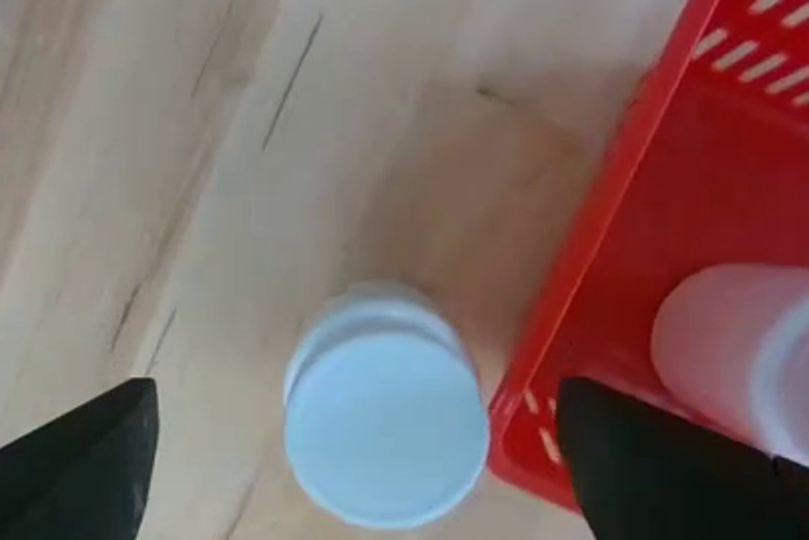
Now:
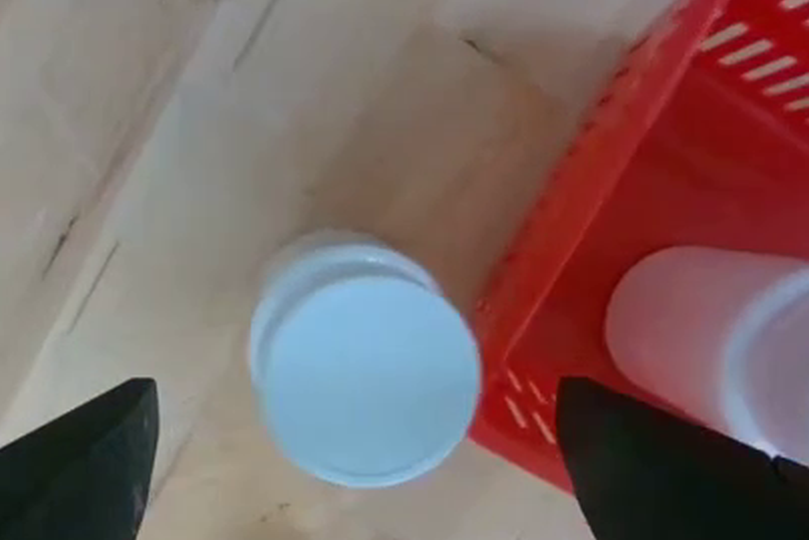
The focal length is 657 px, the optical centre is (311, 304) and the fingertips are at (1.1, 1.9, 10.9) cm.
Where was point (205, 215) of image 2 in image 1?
[251, 278]
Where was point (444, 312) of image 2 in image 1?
[448, 361]
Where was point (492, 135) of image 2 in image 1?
[515, 176]
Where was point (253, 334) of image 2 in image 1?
[286, 388]
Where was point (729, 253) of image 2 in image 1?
[767, 270]
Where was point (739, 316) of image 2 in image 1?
[771, 333]
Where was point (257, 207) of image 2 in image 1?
[297, 267]
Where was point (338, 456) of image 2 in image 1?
[361, 501]
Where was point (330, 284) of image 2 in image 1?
[346, 340]
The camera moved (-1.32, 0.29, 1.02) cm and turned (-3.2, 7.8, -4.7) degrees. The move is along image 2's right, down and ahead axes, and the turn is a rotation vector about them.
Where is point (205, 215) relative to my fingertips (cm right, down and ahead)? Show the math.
In image 1: (251, 278)
Lens distortion: small
Without the rotation = (251, 278) rotated by (3.2, -7.8, 4.7) degrees = (163, 231)
Shift in x = 163 - 205 = -42 px
Pixels from centre = 163 - 311 = -148 px
Depth = (focal length · move right - pixels from centre · move ahead) / shift = (657 · (-1.32) - (-148) · 1.02) / (-42) = (-867.24 - (-150.96)) / (-42) = -716.28 / (-42) = 17.1 cm
Right of the camera = (x - centre x) · depth / focal length = (205 - 311) · 17.1 / 657 = -2.8 cm
Down from the camera = (y - centre y) · depth / focal length = (215 - 304) · 17.1 / 657 = -2.3 cm
Offset = (right, down, depth) - fingertips = (-2.8, -2.3, 17.1) - (1.1, 1.9, 10.9) = (-3.9, -4.2, 6.2) cm
Is that point where the fingertips would close? no
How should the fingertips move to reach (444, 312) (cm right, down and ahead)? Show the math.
In image 1: (448, 361)
Lens distortion: small
Without the rotation = (448, 361) rotated by (3.2, -7.8, 4.7) degrees = (353, 331)
Shift in x = 353 - 444 = -91 px
Pixels from centre = 353 - 311 = 42 px
Depth = (focal length · move right - pixels from centre · move ahead) / shift = (657 · (-1.32) - 42 · 1.02) / (-91) = (-867.24 - 42.84) / (-91) = -910.08 / (-91) = 10.0 cm
Right of the camera = (x - centre x) · depth / focal length = (444 - 311) · 10.0 / 657 = 2.0 cm
Down from the camera = (y - centre y) · depth / focal length = (312 - 304) · 10.0 / 657 = 0.1 cm
Offset = (right, down, depth) - fingertips = (2.0, 0.1, 10.0) - (1.1, 1.9, 10.9) = (0.9, -1.8, -0.9) cm
Is that point where the fingertips would close? no
